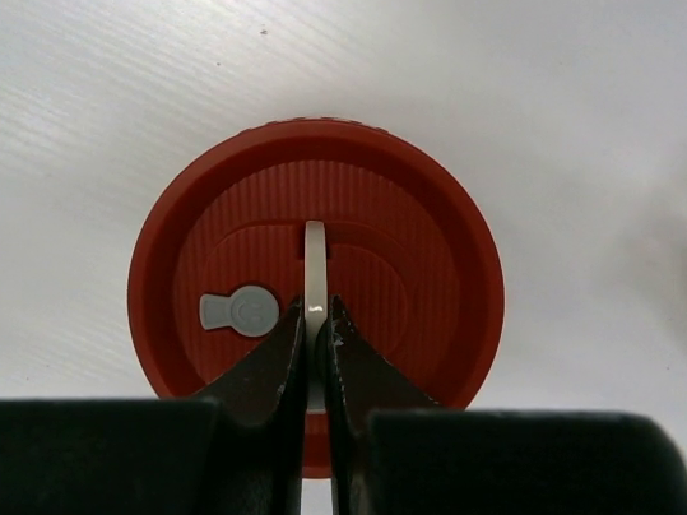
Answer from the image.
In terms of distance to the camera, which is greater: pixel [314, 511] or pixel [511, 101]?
pixel [314, 511]
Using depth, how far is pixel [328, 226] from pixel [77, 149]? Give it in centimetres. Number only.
11.6
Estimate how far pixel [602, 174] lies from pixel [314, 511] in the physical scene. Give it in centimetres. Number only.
21.5
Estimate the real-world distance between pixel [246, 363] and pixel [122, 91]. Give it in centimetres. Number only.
14.3
